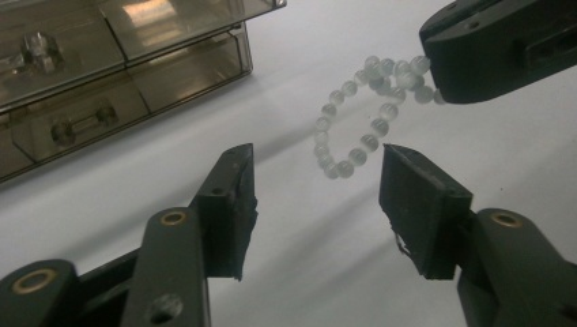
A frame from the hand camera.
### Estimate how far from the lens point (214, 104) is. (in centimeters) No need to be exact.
about 21 cm

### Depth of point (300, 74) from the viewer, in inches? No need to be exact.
about 9 in

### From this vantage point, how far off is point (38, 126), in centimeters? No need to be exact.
about 16 cm

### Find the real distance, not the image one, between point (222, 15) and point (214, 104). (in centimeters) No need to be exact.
about 8 cm

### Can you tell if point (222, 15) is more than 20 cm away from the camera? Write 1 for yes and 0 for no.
0

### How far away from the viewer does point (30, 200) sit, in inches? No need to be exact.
about 7 in

